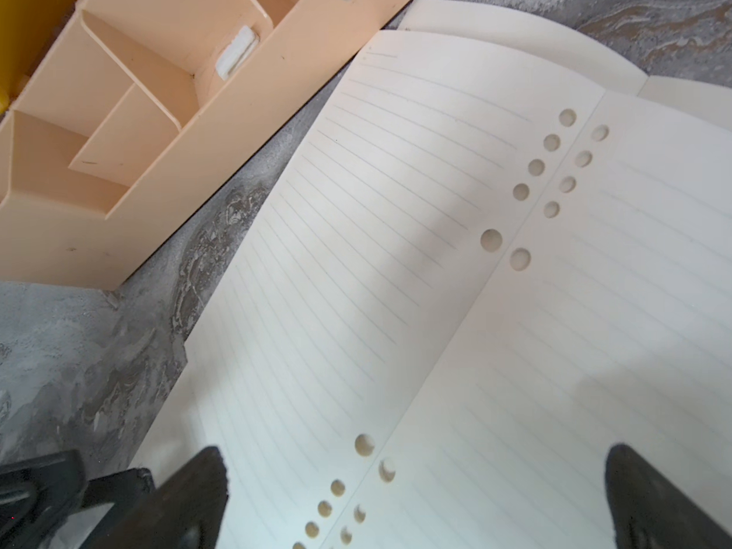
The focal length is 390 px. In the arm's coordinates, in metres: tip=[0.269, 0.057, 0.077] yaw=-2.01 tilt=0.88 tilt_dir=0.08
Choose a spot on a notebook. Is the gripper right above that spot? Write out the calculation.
Notebook: pixel (559, 255)
Where the gripper would land: (506, 433)
Error right in the image ≈ 0.026 m
Error up in the image ≈ 0.061 m
Image right, in the arm's axes = (cos(yaw), sin(yaw)) = (cos(-2.01), sin(-2.01)) = (-0.425, -0.905)
Image up, in the arm's axes = (-sin(yaw), cos(yaw)) = (0.905, -0.425)
Move = error right × image right + error up × image up = 0.026 × (-0.425, -0.905) + 0.061 × (0.905, -0.425) = (0.044, -0.049) m
New position = tip + move = (0.269, 0.057) + (0.044, -0.049) = (0.313, 0.008) m
Length of the move = √(0.044² + (-0.049)²) = 0.066 m
Lined up (within 0.02 m)? 0.066 ≥ 0.02, so no
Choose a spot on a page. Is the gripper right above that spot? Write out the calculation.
Page: pixel (415, 174)
Where the gripper would land: (506, 433)
Error right in the image ≈ -0.033 m
Error up in the image ≈ 0.101 m
Image right, in the arm's axes = (cos(yaw), sin(yaw)) = (cos(-2.01), sin(-2.01)) = (-0.425, -0.905)
Image up, in the arm's axes = (-sin(yaw), cos(yaw)) = (0.905, -0.425)
Move = error right × image right + error up × image up = -0.033 × (-0.425, -0.905) + 0.101 × (0.905, -0.425) = (0.105, -0.013) m
New position = tip + move = (0.269, 0.057) + (0.105, -0.013) = (0.374, 0.044) m
Length of the move = √(0.105² + (-0.013)²) = 0.106 m
Lined up (within 0.02 m)? 0.106 ≥ 0.02, so no
